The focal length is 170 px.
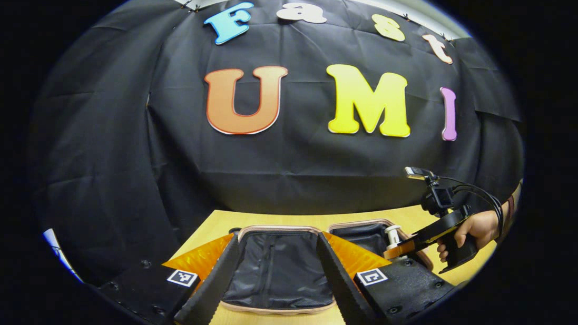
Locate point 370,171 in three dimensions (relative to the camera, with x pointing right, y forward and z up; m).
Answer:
(0.301, 0.562, -0.039)

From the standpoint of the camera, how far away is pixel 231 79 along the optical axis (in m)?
0.512

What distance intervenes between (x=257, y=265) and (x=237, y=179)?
34.6 cm

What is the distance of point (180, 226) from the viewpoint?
1.890 feet

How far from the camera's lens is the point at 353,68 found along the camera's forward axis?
493mm

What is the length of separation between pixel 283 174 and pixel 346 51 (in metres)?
0.591

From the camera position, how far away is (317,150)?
549 mm

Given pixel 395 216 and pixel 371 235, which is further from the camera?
pixel 395 216

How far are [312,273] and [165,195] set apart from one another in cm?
62.8

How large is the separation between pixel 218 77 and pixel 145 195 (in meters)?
0.581

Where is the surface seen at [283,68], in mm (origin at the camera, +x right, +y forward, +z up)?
(-17, 507, 382)

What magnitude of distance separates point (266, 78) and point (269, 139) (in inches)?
9.84

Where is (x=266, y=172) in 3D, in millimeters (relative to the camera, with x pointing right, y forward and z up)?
(-76, 558, -38)

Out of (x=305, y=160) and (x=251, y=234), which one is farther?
(x=305, y=160)

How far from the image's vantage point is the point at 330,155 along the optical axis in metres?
0.551

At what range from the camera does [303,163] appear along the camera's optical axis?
0.556 m

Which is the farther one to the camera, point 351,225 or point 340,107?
point 340,107

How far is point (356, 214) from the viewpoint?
58.8 centimetres

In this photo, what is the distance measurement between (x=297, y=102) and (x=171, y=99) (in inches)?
18.85

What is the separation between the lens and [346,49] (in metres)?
0.479

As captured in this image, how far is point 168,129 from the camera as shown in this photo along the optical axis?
49.4cm
